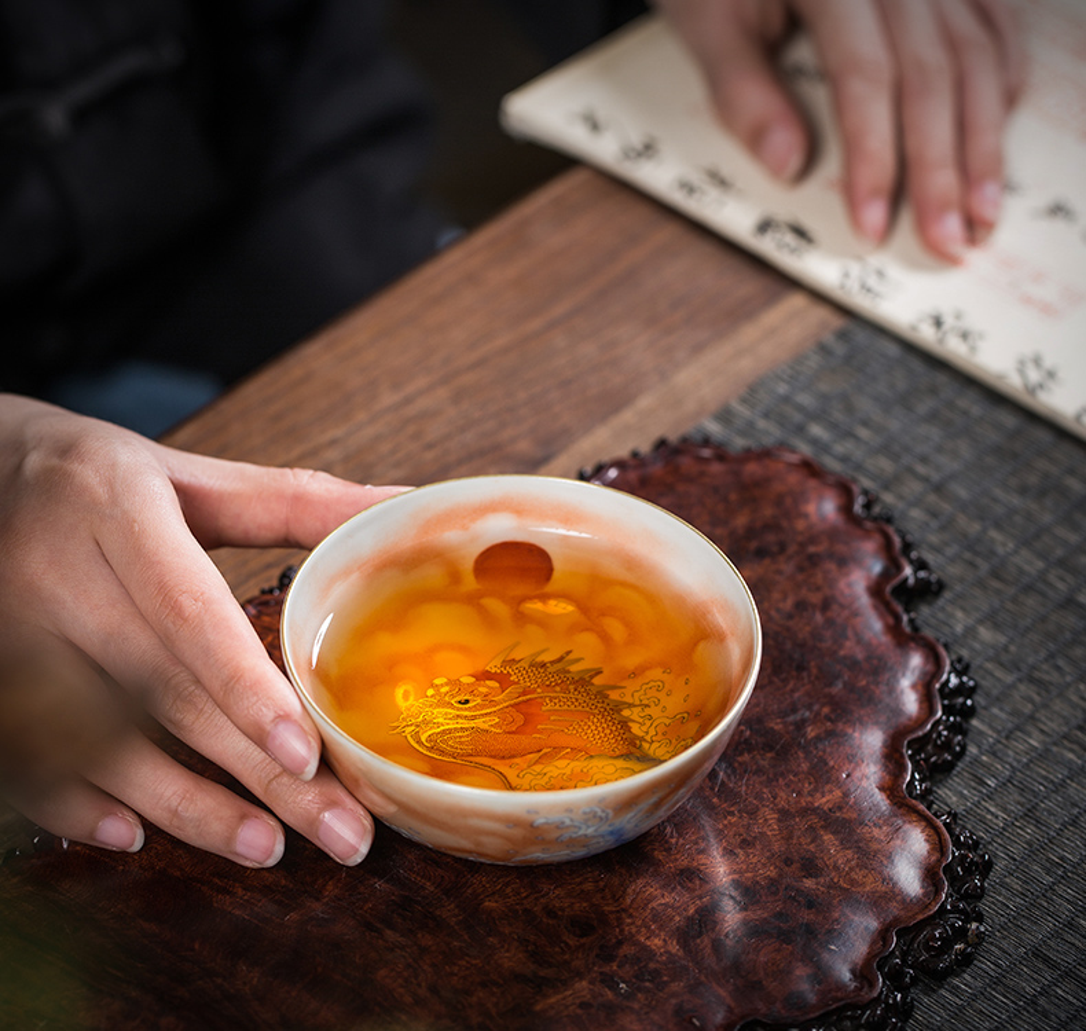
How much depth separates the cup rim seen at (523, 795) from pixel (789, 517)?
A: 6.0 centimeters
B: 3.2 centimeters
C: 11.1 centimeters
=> C
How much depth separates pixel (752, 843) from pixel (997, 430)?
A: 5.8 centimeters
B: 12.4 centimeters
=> B
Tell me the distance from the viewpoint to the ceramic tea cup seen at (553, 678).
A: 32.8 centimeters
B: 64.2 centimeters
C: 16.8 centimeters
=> A
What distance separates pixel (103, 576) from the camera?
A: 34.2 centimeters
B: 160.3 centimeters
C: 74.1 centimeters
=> A
